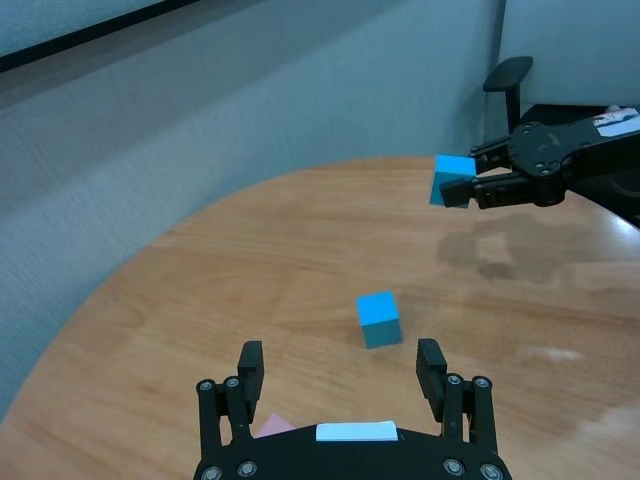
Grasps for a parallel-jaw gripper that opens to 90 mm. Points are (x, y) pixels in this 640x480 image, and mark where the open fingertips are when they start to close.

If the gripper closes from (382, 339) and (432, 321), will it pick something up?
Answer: No

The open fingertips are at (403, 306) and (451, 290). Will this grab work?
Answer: No

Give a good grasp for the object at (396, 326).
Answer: [[350, 332], [412, 319]]

